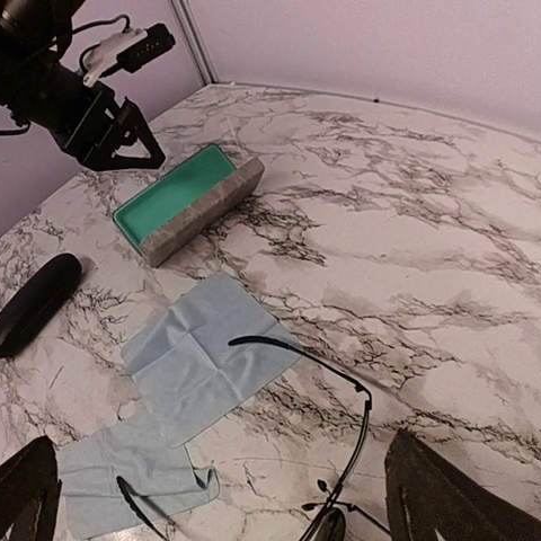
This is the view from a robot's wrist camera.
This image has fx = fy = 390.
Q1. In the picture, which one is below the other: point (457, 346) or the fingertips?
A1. In the picture, the fingertips are below point (457, 346).

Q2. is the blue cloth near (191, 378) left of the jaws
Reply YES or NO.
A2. YES

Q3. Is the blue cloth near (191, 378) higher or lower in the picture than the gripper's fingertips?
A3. In the picture, the blue cloth near (191, 378) appears higher than the gripper's fingertips.

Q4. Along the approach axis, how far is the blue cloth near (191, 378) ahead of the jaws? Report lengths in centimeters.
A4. 18.7cm from the fingertips.

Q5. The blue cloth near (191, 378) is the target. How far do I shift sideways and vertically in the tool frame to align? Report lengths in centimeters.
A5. The gripper should go 2.3cm to the left and 13.7cm down.

